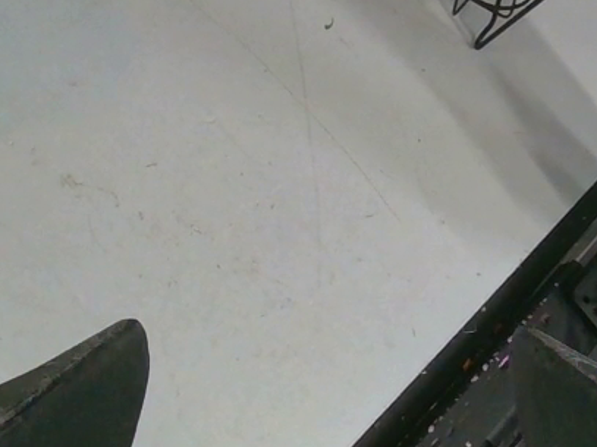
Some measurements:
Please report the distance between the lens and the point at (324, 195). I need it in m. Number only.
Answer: 0.481
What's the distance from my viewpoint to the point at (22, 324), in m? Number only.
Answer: 0.401
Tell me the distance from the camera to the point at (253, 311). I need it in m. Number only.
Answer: 0.443
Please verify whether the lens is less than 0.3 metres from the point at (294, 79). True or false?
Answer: false
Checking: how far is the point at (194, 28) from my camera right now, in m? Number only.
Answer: 0.486
